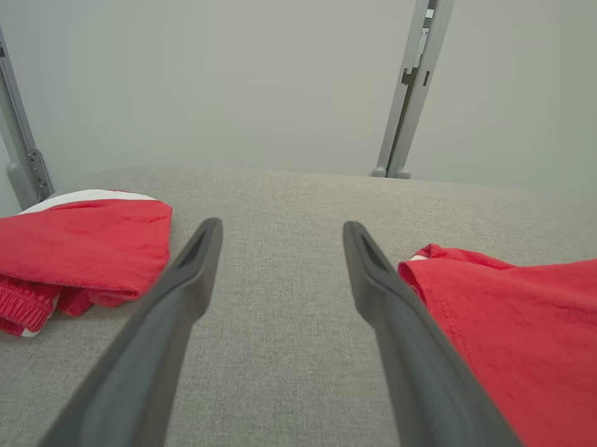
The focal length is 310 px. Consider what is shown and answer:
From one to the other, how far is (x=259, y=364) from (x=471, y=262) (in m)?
0.202

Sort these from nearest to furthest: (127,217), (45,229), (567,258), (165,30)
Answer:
(45,229) < (127,217) < (567,258) < (165,30)

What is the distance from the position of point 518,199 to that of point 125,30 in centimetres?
86.1

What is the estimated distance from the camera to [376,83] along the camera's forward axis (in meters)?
0.768

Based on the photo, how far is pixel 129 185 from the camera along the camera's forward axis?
1.311 ft

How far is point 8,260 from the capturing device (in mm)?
181

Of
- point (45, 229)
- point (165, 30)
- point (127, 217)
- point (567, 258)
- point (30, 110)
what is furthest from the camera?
point (30, 110)

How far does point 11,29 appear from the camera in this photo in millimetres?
618

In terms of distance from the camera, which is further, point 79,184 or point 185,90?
point 185,90

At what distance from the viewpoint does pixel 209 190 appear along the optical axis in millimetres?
401

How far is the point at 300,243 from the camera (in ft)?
1.046

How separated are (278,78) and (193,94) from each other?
222 mm

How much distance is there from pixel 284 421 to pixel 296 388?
21mm

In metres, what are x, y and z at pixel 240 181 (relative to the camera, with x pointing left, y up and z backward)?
(0.085, 0.062, -0.437)

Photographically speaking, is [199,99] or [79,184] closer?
[79,184]

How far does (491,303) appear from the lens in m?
0.236

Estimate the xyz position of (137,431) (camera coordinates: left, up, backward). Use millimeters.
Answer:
(29, -37, -52)

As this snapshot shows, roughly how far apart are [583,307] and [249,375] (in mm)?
247

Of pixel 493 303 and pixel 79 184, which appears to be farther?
pixel 79 184

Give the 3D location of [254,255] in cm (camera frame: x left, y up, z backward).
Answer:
(4.4, -3.1, -29.5)

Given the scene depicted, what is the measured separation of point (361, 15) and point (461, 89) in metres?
0.319

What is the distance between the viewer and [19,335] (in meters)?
0.199

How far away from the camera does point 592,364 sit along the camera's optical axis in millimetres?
209
